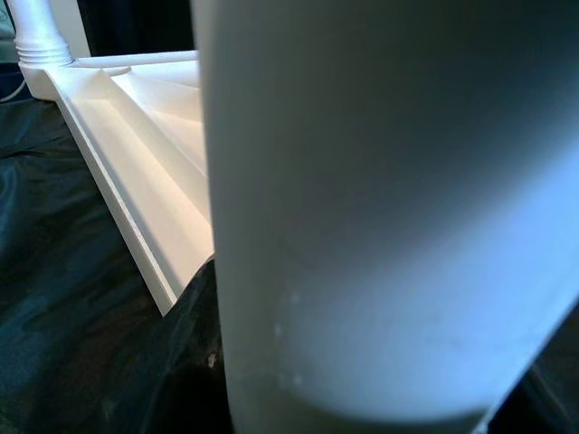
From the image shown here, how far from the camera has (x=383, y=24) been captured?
4.3 cm

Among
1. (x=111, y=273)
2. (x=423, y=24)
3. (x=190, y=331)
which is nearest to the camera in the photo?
(x=423, y=24)

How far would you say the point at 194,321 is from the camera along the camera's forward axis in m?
0.064

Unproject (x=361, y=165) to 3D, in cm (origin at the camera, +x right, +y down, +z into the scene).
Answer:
(1.0, -0.6, 4.8)

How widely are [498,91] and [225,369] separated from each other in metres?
0.060

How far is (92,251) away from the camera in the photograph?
8.48 inches

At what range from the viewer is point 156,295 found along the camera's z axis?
18.6 cm

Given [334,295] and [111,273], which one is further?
[111,273]

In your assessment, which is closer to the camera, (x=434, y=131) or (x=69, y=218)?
(x=434, y=131)

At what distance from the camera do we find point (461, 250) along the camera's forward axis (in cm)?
5.0

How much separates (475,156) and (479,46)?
0.013 m

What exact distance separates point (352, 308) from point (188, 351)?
2.8cm

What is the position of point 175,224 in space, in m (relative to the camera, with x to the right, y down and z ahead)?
(-0.068, 0.009, 0.222)

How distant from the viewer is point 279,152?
0.170 feet

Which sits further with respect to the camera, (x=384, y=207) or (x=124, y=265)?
(x=124, y=265)

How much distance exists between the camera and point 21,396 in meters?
0.141

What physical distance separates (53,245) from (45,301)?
0.047m

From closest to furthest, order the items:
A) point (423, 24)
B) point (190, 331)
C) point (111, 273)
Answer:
point (423, 24)
point (190, 331)
point (111, 273)

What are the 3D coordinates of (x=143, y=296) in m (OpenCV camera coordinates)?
(-0.076, 0.045, 0.190)

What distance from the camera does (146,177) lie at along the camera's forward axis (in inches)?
10.17

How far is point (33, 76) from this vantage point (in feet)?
1.275

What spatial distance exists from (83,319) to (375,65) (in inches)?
7.26

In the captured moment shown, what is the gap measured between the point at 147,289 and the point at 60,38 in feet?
1.124
